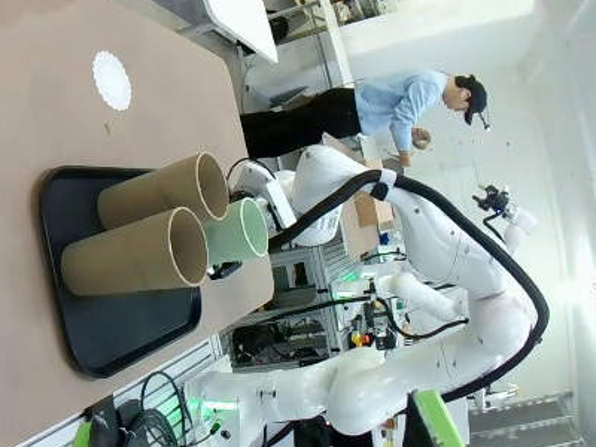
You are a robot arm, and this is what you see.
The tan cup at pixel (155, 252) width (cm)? About 7.1cm, judging by the image.
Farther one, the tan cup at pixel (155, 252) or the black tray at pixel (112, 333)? The farther one is the black tray.
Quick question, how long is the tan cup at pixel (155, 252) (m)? About 0.173m.
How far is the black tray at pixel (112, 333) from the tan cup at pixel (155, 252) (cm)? It's about 18.3cm.
